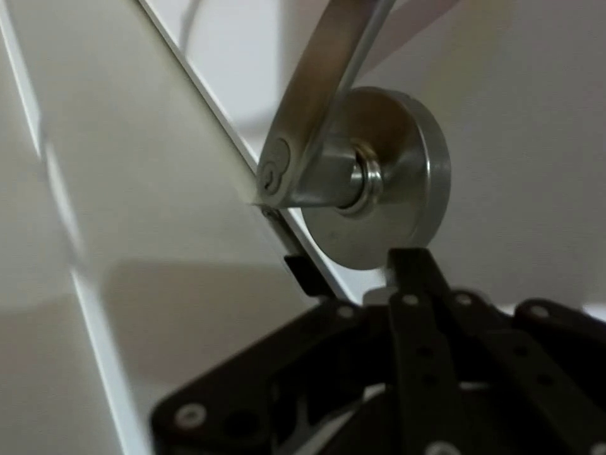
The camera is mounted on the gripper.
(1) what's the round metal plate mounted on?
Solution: it's mounted on the white door.
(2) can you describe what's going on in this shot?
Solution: a black gripper is close to a door with a silver lever handle that has a keyhole in it. the door and the frame beside it are pale, and the view is tilted so the door edge runs diagonally.
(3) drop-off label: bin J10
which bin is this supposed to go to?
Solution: bin J10
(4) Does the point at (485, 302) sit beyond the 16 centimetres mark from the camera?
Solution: No.
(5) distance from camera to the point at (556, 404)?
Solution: From the look of it, the point at (556, 404) is 7.8 centimetres from the camera.
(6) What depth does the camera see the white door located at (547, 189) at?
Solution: The distance between the lens and the white door located at (547, 189) is 17.2 centimetres.
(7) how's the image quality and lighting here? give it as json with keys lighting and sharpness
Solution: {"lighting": "dim and uneven, with soft shadows", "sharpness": "a bit soft"}
